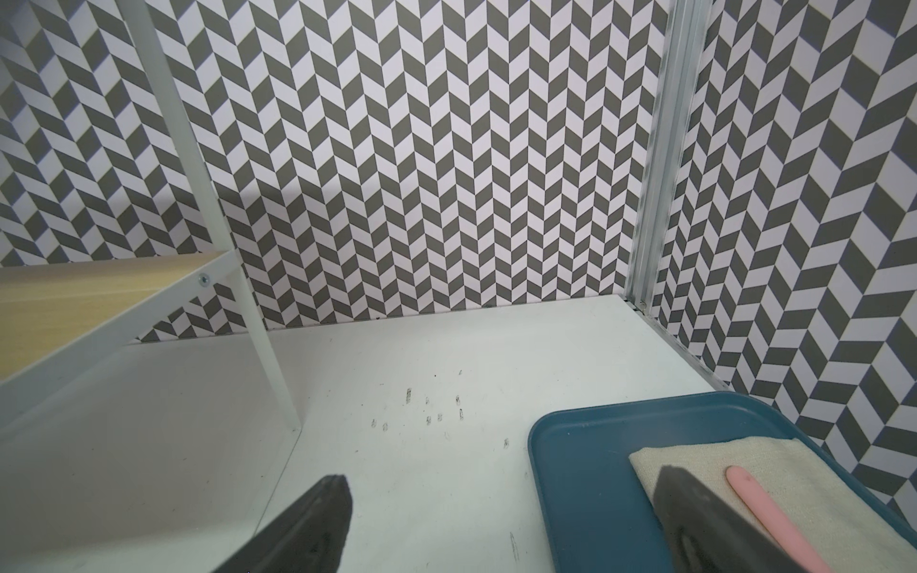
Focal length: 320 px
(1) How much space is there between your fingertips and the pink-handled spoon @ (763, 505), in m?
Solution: 0.230 metres
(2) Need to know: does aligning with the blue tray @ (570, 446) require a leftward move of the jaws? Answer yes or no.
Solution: no
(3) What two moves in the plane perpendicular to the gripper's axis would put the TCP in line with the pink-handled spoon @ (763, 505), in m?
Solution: right by 0.185 metres and down by 0.117 metres
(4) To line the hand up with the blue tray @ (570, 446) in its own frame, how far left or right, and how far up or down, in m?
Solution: right by 0.079 metres and down by 0.139 metres
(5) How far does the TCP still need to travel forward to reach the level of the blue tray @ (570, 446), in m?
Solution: 0.129 metres
